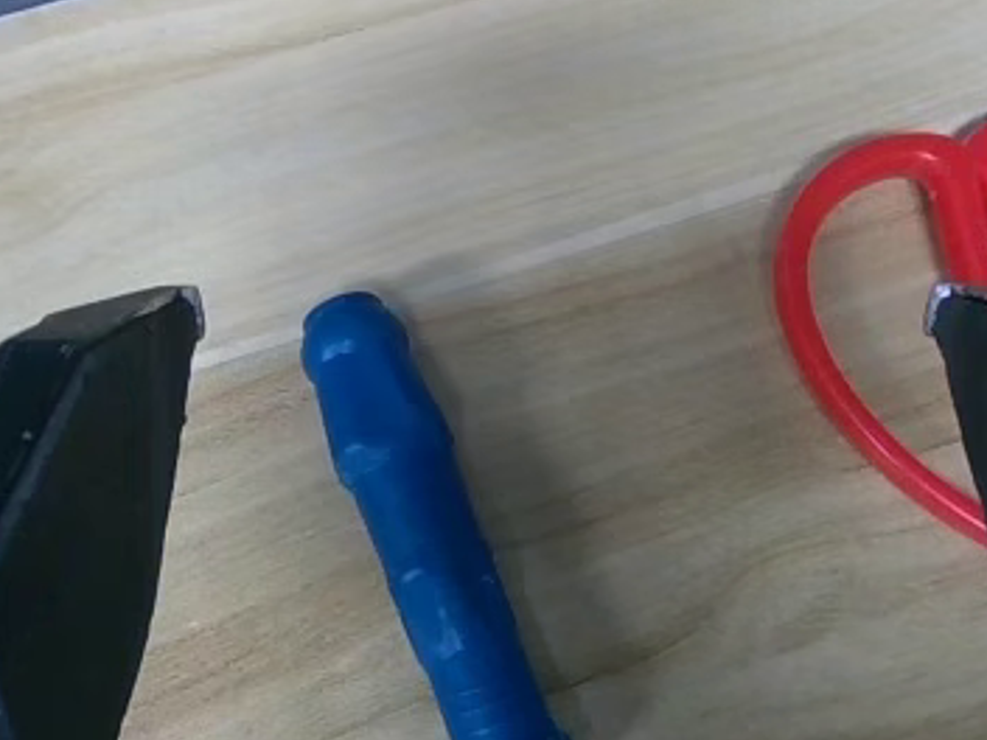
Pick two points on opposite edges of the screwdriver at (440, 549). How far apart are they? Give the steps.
True size ≈ 1.7 cm
Opposite edges: (382, 574), (480, 532)
Size in the image = √((480 - 382)² + (574 - 532)²) = 107 px
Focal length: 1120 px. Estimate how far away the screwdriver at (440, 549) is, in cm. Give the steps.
Distance from the camera = focal length × true size / size in the image = 1120 × 1.7 / 107 = 17.8 cm
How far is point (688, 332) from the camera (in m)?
0.207
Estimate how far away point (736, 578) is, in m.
0.186
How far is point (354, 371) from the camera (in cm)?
18.6
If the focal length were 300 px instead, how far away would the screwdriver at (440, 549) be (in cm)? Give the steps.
Distance from the camera = focal length × true size / size in the image = 300 × 1.7 / 107 = 4.8 cm
